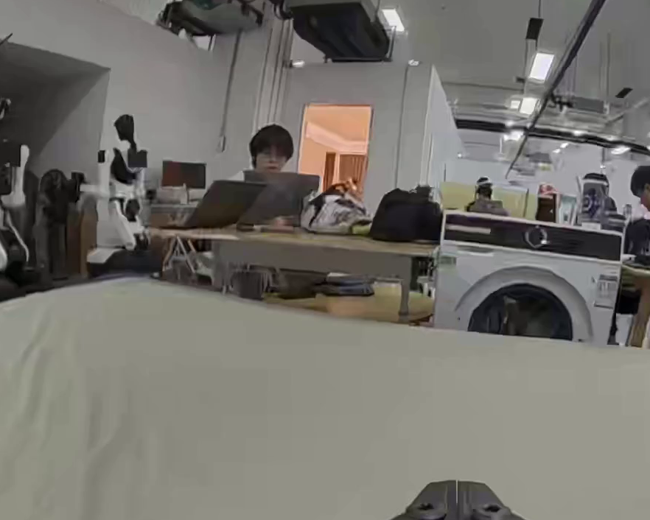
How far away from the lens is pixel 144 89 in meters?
4.975

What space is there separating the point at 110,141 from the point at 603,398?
17.529ft

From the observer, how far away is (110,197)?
357.7cm

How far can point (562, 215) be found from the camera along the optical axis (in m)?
1.244

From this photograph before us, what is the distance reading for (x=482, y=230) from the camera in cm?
120.9

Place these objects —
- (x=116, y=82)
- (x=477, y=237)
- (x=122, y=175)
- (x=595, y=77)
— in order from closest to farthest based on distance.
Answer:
(x=477, y=237) < (x=122, y=175) < (x=116, y=82) < (x=595, y=77)

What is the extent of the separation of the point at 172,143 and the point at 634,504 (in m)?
6.068

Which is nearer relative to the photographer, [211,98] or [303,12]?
[303,12]

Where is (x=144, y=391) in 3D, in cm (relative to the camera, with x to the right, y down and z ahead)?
(-27.4, 17.8, 57.1)

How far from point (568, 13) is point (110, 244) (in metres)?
8.167

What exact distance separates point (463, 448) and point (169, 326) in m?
0.689

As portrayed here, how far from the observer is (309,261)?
1.507m

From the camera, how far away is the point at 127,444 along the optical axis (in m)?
0.432

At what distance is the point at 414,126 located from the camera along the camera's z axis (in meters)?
6.077

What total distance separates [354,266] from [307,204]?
0.916ft

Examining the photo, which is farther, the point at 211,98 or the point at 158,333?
the point at 211,98

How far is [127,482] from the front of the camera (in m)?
0.364

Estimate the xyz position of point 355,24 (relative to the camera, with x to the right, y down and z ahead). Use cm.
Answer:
(21.1, -305.8, 499.4)

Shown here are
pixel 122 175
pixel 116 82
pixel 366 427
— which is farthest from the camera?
pixel 116 82

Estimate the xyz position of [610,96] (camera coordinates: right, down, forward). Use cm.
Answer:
(561.5, -365.6, 688.2)

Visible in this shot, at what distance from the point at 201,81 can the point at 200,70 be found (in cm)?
16.8

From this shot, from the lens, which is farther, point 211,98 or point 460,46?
point 460,46

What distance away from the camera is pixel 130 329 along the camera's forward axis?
0.852m
